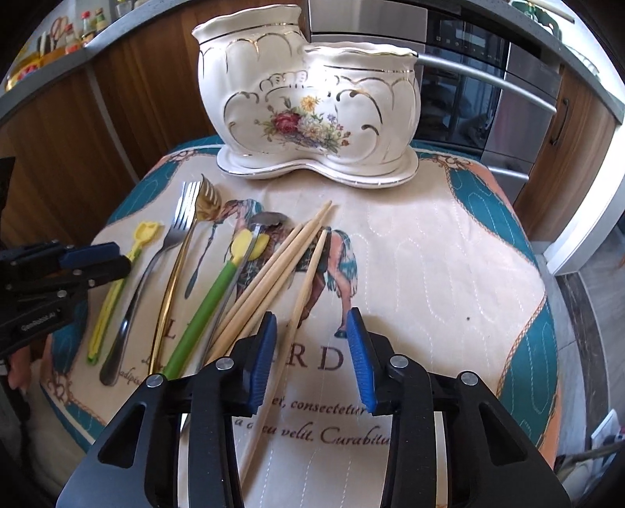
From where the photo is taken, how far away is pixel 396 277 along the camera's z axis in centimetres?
14.3

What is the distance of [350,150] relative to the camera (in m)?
0.153

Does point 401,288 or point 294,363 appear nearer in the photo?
point 294,363

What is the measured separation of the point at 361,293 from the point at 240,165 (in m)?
0.151

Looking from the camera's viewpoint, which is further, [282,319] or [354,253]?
[354,253]

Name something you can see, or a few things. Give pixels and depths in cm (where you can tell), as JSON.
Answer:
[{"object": "gold fork", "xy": [175, 273], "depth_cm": 15.1}, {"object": "white holder", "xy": [308, 102], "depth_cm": 13.4}, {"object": "green-handled spoon", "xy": [211, 305], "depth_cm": 13.7}, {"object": "small cloth-covered table", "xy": [449, 250], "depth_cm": 15.2}, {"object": "oven", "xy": [468, 78]}]

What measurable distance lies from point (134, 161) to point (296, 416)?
63.9 cm

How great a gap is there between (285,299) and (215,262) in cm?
6.0

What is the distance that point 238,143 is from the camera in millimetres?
169

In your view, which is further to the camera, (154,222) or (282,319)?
(154,222)

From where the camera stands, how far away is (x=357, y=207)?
18.1cm

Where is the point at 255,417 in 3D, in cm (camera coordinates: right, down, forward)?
(-2.9, 8.0, 10.0)

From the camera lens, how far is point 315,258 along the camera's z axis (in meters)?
0.156

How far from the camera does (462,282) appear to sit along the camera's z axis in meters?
0.136

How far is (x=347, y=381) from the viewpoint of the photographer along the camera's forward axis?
0.109m

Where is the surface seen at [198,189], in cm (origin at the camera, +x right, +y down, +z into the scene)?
(-9.9, -5.9, 18.5)

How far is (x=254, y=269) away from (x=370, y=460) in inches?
5.18

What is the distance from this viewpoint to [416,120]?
144mm
